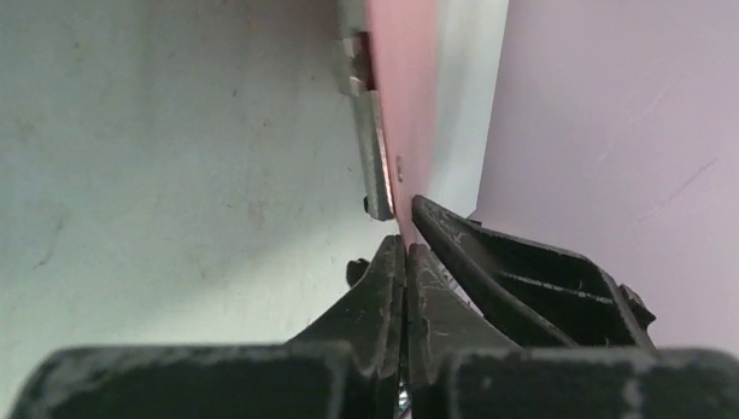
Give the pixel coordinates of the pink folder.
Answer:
(400, 24)

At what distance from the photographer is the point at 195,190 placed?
201 mm

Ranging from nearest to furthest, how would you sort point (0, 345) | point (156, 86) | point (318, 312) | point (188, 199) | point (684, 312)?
point (0, 345) < point (156, 86) < point (188, 199) < point (318, 312) < point (684, 312)

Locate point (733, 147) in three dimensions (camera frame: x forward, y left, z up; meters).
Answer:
(0.650, -0.489, 0.082)

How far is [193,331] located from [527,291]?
13.4 cm

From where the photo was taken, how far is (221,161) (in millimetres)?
209

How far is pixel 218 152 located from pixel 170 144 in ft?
0.084

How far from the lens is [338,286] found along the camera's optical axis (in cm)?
34.7

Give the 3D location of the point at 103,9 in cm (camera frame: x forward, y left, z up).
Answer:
(14.9, 7.4, 5.6)

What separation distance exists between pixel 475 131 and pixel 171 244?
19.97 inches

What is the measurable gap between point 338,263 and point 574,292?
0.178m

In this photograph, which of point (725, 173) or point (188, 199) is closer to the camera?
point (188, 199)

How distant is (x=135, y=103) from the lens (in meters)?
0.166

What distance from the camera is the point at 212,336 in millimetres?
231

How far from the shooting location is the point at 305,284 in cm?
30.1

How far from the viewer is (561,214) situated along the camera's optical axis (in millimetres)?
755

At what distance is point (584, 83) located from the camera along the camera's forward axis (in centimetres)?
70.9

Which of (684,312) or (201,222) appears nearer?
(201,222)
